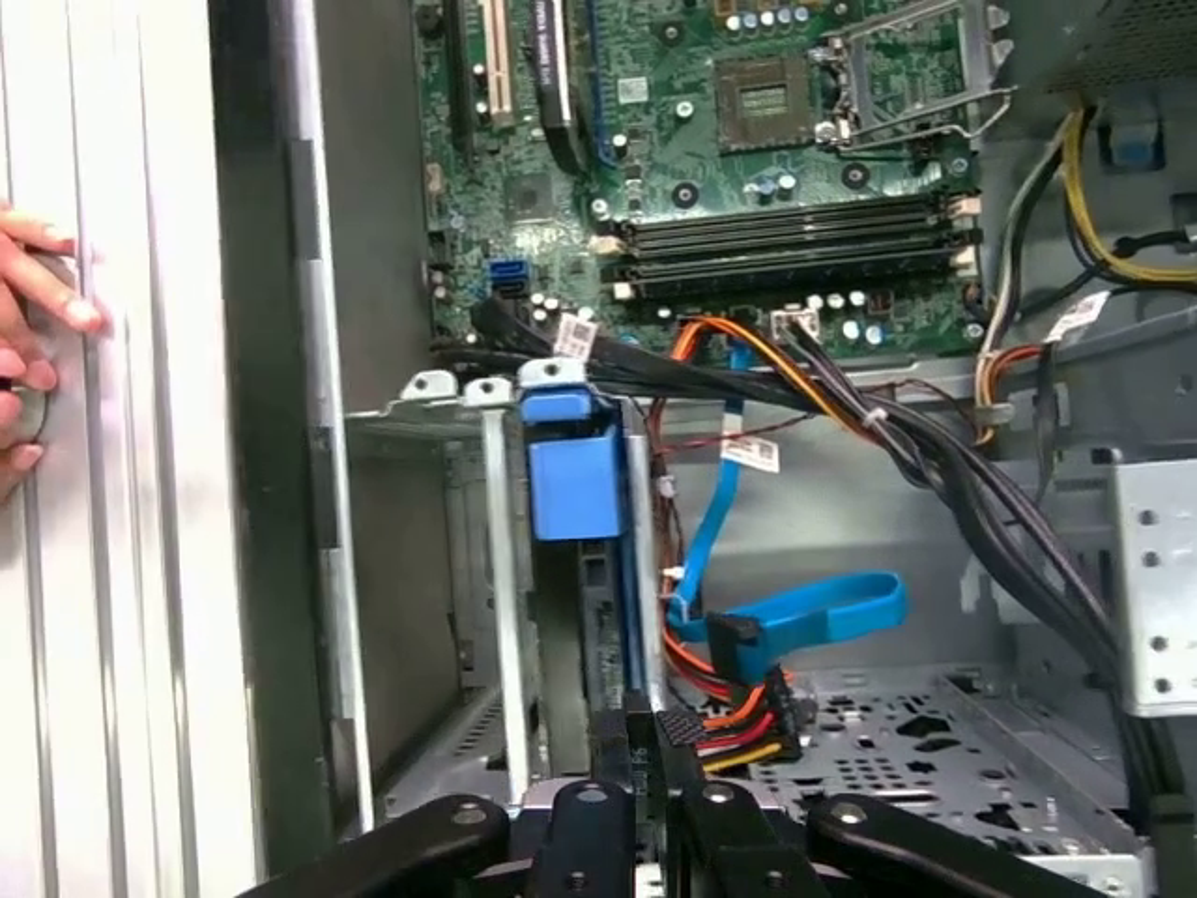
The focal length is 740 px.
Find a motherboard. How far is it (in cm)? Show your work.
Pixel: (646, 163)
Edges: (425, 179), (977, 179)
Apparent size = 977 - 425 = 552 px
Real size ≈ 24.8 cm
Depth = focal length * real size / apparent size = 740 * 24.8 / 552 = 33.2 cm
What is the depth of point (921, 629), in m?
0.34
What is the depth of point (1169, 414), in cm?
20.8
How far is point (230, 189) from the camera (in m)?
0.19
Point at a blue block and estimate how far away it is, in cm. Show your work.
Pixel: (571, 472)
Edges: (572, 441), (579, 538)
Apparent size = sqrt((579 - 572)^2 + (538 - 441)^2) = 97 px
Real size ≈ 2.6 cm
Depth = focal length * real size / apparent size = 740 * 2.6 / 97 = 19.8 cm
